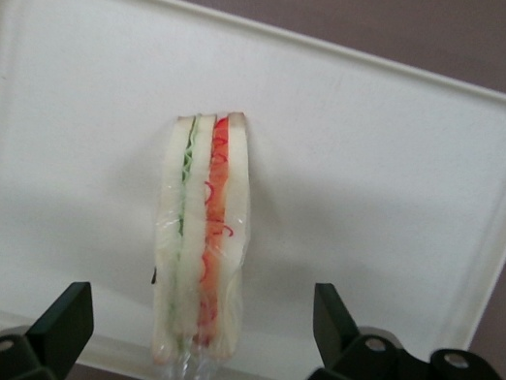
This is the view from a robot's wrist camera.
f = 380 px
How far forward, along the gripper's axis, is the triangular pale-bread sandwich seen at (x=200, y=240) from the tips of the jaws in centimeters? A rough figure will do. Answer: 4 centimetres
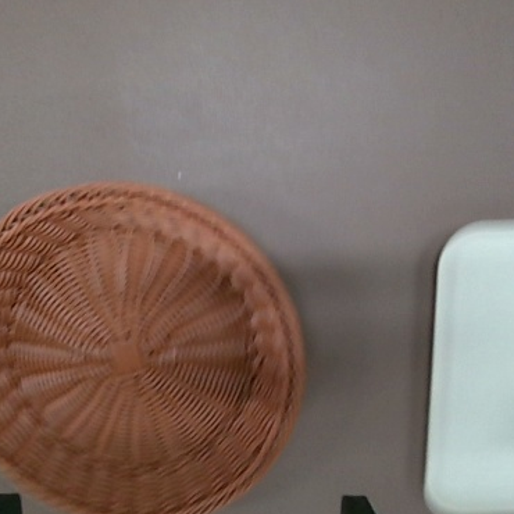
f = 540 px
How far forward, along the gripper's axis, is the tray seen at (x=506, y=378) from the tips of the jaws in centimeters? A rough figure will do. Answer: 30 centimetres
